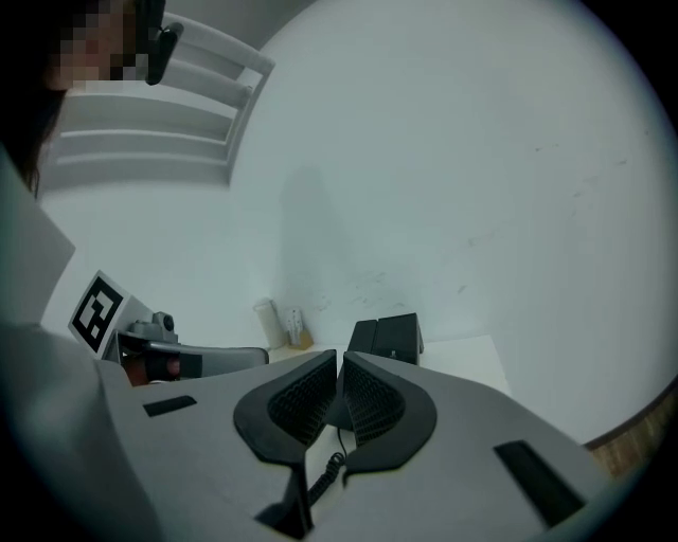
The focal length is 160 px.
How much farther the spot at 334,129 is than the spot at 481,270 from the camera: 10.2 centimeters.
From the lens, the spot at 361,208 is about 34.4 centimeters away.
The range from the camera to the spot at 476,178 is 21.2 centimeters.
The spot at 431,219 is at a depth of 27.2 centimeters.
